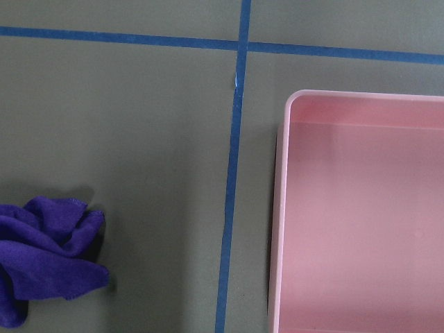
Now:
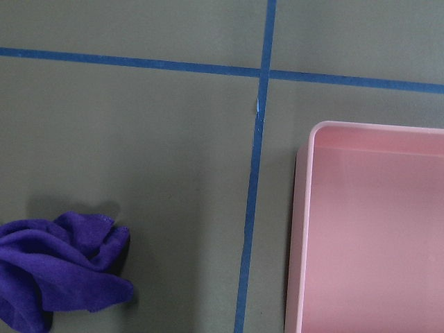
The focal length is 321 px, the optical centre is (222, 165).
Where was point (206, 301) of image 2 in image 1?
[186, 285]
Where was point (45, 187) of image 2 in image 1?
[14, 172]
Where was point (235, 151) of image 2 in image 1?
[213, 129]
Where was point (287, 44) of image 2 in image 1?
[265, 14]
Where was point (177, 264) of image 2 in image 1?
[155, 248]
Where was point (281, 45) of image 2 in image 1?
[259, 15]
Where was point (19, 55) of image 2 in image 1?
out of view
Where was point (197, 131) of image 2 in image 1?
[172, 109]
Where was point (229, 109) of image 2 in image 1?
[205, 84]
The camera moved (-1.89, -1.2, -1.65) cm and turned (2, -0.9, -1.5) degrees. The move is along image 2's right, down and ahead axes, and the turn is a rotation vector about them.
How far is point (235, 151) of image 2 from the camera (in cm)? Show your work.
Same point in image 1: (213, 129)
Lens distortion: small
Corrected for the turn = (213, 129) rotated by (-2, 0.9, 1.5) degrees = (219, 140)
Shift in x = 219 - 235 = -16 px
Pixels from centre = 219 - 222 = -3 px
Depth = (focal length * move right - pixels from centre * move ahead) / shift = (321 * (-1.89) - (-3) * (-1.65)) / (-16) = (-606.69 - 4.95) / (-16) = -611.64 / (-16) = 38.2 cm
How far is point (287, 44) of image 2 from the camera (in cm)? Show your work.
Same point in image 1: (265, 14)
Lens distortion: small
Corrected for the turn = (265, 14) rotated by (-2, 0.9, 1.5) degrees = (273, 28)
Shift in y = 28 - 44 = -16 px
Pixels from centre = 28 - 165 = -137 px
Depth = (focal length * move down - pixels from centre * move ahead) / shift = (321 * (-1.2) - (-137) * (-1.65)) / (-16) = (-385.2 - 226.05) / (-16) = -611.25 / (-16) = 38.2 cm
